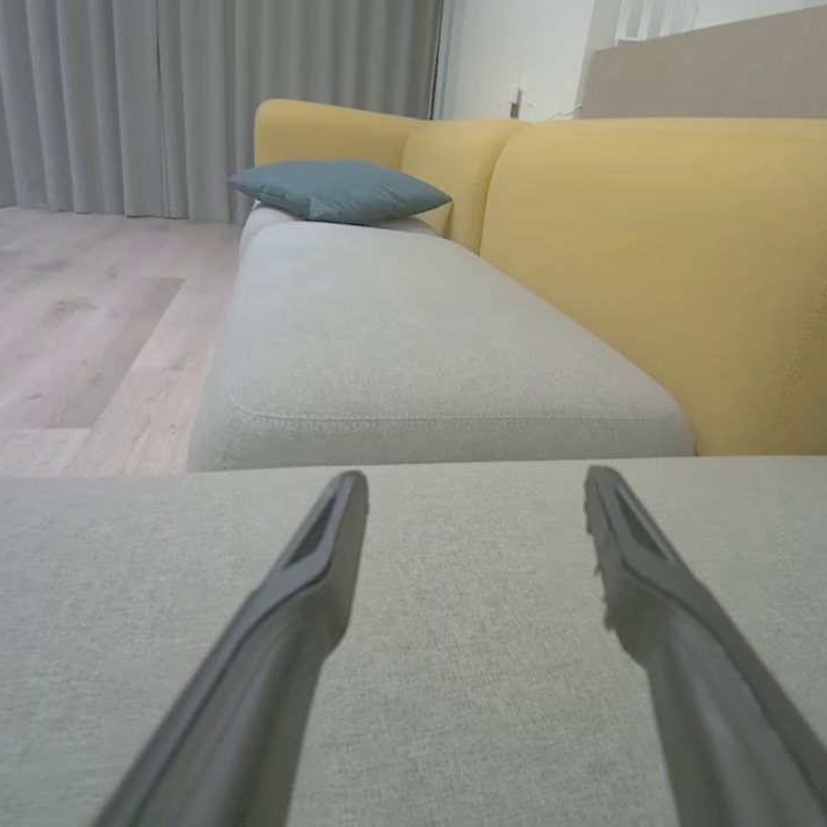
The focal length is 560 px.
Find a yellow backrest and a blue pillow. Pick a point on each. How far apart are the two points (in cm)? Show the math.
Yellow backrest: pixel (780, 254), depth ≈ 61.3 cm
Blue pillow: pixel (326, 191), depth ≈ 149.3 cm
Difference across the image ≈ 86.0 cm
Depth difference = 149.3 - 61.3 = 88.0 cm
Straight-line distance = √(difference across the image² + depth difference²) = √(86.0² + 88.0²) = 123.0 cm
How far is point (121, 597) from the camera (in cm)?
25.0
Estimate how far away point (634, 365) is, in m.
0.846
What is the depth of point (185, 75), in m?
2.909
